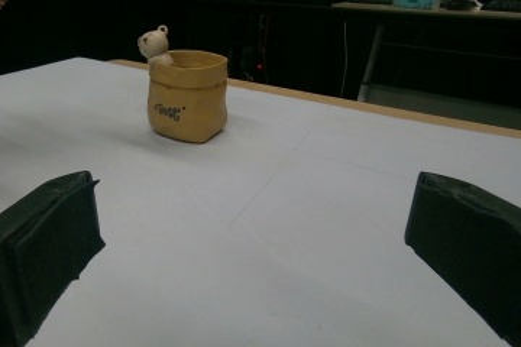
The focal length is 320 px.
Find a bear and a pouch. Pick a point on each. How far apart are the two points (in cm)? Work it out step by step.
Bear: pixel (155, 45), depth ≈ 28.8 cm
Pouch: pixel (187, 94), depth ≈ 29.3 cm
Gap across the image ≈ 5.3 cm
Depth gap = 29.3 - 28.8 = 0.5 cm
Total distance = √(gap across the image² + depth gap²) = √(5.3² + 0.5²) = 5.3 cm
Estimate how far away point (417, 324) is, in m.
0.16
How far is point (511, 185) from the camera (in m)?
0.27
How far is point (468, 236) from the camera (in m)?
0.07
